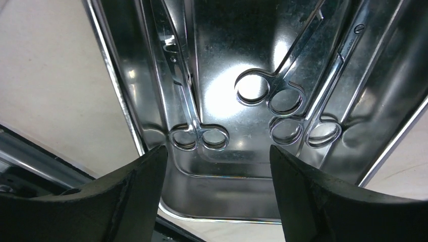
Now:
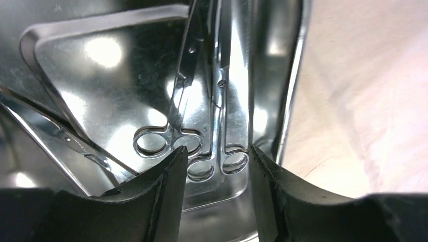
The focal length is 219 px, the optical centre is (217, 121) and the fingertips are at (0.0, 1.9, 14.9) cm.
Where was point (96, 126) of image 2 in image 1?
[211, 54]
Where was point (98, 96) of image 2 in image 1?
[228, 21]
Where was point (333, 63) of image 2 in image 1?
out of view
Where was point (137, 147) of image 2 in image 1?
[237, 91]
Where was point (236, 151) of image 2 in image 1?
[330, 121]
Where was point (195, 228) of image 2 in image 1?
[243, 198]
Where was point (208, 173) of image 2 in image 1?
[292, 137]
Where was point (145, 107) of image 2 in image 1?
[266, 44]
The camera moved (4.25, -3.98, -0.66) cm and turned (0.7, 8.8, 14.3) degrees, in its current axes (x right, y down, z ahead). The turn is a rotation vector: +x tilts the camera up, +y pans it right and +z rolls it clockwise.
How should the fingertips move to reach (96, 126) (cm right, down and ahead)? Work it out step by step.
Match in image 1: (211, 54)
Lens distortion: small
Without the rotation = (211, 54) rotated by (-0.7, -8.8, -14.3) degrees = (161, 63)
Parallax in x = 161 − 96 = 65 px
Pixels from centre = 161 − 217 = -56 px
Depth = (focal length × move right − pixels from centre × move ahead) / parallax = (219 × 4.25 − (-56) × (-0.66)) / 65 = (930.75 − 36.96) / 65 = 893.79 / 65 = 13.8 cm
Right of the camera = (x − centre x) × depth / focal length = (96 − 217) × 13.8 / 219 = -7.6 cm
Down from the camera = (y − centre y) × depth / focal length = (126 − 121) × 13.8 / 219 = 0.3 cm
From the fingertips = (right, down, depth) − fingertips = (-7.6, 0.3, 13.8) − (0.0, 1.9, 14.9) = (-7.6, -1.6, -1.1) cm
Between the fingers? no
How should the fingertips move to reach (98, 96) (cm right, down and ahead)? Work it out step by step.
Match in image 1: (228, 21)
Lens distortion: small
Without the rotation = (228, 21) rotated by (-0.7, -8.8, -14.3) degrees = (170, 28)
Parallax in x = 170 − 98 = 72 px
Pixels from centre = 170 − 217 = -47 px
Depth = (focal length × move right − pixels from centre × move ahead) / parallax = (219 × 4.25 − (-47) × (-0.66)) / 72 = (930.75 − 31.02) / 72 = 899.73 / 72 = 12.5 cm
Right of the camera = (x − centre x) × depth / focal length = (98 − 217) × 12.5 / 219 = -6.8 cm
Down from the camera = (y − centre y) × depth / focal length = (96 − 121) × 12.5 / 219 = -1.4 cm
From the fingertips = (right, down, depth) − fingertips = (-6.8, -1.4, 12.5) − (0.0, 1.9, 14.9) = (-6.8, -3.3, -2.4) cm
Between the fingers? no
